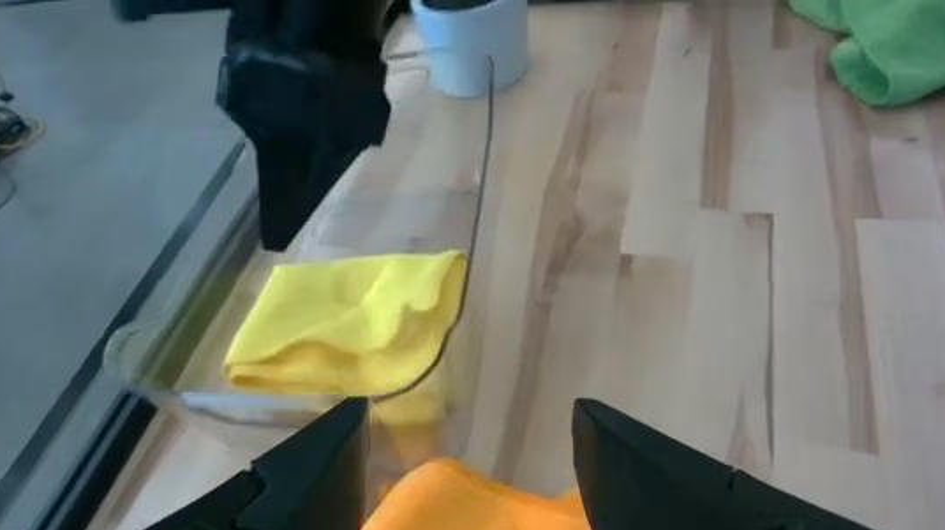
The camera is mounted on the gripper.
How far is the yellow towel at (x=349, y=319) beyond where the jaws currently end, along the gripper axis? No need to be exact. Reply in plain English. Answer: The remaining forward travel before the fingers are even with the yellow towel at (x=349, y=319) is 0.21m.
Q: lateral offset of the yellow towel at (x=349, y=319) from the end effector's fingertips. No need to be exact. Reply in plain English. Answer: The arm's lateral step to align the jaws with the yellow towel at (x=349, y=319) is 0.05m left.
